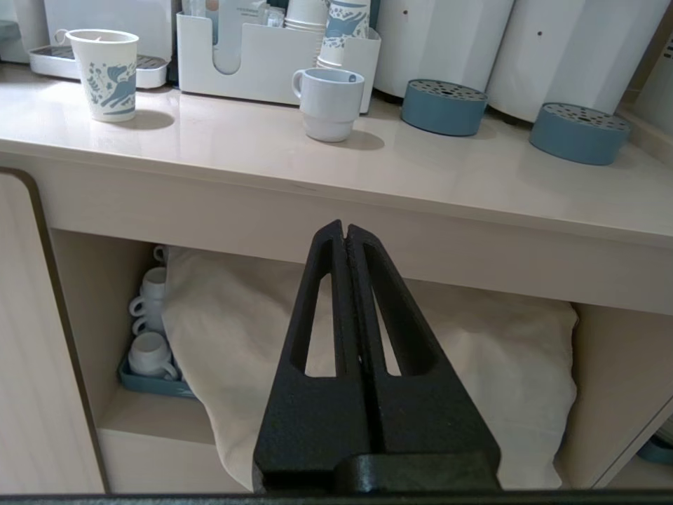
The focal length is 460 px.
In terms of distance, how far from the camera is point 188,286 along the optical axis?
0.766 m

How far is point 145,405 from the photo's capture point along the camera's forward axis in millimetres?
767

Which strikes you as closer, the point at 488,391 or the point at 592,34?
the point at 592,34

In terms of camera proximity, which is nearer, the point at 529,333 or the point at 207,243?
the point at 207,243

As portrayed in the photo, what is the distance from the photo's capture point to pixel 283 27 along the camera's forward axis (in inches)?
24.15

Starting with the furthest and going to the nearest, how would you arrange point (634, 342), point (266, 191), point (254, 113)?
1. point (634, 342)
2. point (254, 113)
3. point (266, 191)

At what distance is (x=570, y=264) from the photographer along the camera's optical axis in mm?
517

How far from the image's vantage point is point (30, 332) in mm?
576

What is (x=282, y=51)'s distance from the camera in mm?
628

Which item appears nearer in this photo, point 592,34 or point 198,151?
point 198,151

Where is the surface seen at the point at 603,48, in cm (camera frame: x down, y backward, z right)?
(-28.8, -67.2, 37.5)

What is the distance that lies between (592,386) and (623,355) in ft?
0.294

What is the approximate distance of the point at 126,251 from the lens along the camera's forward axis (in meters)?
0.747

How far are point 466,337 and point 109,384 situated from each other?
596mm

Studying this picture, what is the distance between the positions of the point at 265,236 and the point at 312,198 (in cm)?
7.2

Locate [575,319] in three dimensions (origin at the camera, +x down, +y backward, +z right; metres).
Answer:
(0.117, -0.828, 0.416)

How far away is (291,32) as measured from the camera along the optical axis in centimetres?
61.5

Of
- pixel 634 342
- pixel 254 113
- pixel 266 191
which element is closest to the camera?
pixel 266 191

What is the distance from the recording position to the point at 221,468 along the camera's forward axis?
0.760m

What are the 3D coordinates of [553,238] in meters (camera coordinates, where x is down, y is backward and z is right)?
(-0.014, -0.497, 0.227)

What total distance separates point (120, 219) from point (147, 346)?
359mm

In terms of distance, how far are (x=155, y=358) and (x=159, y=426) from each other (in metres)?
0.113

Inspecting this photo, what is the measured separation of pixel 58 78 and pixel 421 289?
65.5 centimetres
